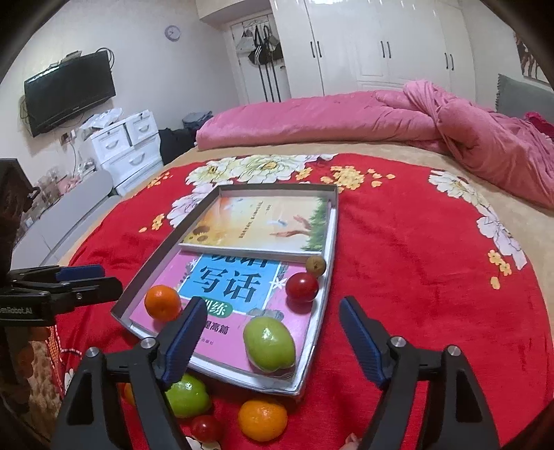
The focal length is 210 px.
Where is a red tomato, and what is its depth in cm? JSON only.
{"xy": [303, 286], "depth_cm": 19.5}
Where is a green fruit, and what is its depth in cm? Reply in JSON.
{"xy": [268, 341], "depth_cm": 14.5}
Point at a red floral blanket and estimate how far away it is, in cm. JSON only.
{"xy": [426, 255], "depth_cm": 20.9}
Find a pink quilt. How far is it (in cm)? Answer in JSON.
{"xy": [380, 113], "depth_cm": 53.7}
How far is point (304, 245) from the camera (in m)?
0.25
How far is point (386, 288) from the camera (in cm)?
19.6
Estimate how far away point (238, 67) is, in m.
2.47
